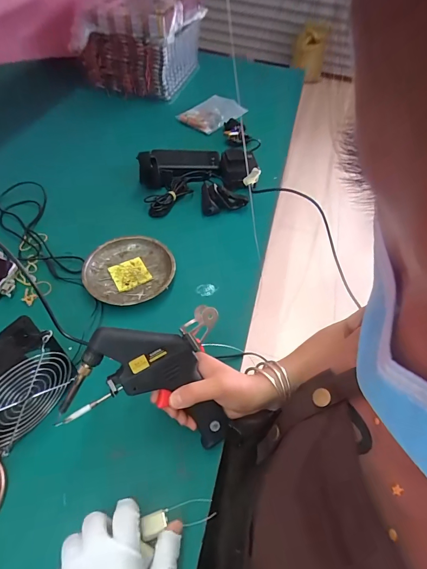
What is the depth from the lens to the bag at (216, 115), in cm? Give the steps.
Edges: (176, 118), (247, 109)
Real size parallel to the image plane: about 19.6 cm
Size in the image = sqrt((247 - 176)^2 + (118 - 109)^2) = 72 px
Focal length: about 320 px
Distance = focal length * real size / size in the image = 320 * 19.6 / 72 = 87.1 cm
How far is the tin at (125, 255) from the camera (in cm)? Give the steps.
Edges: (81, 271), (176, 271)
Real size parallel to the image plane: about 15.6 cm
Size in the image = 176 - 81 = 95 px
Distance = focal length * real size / size in the image = 320 * 15.6 / 95 = 52.5 cm
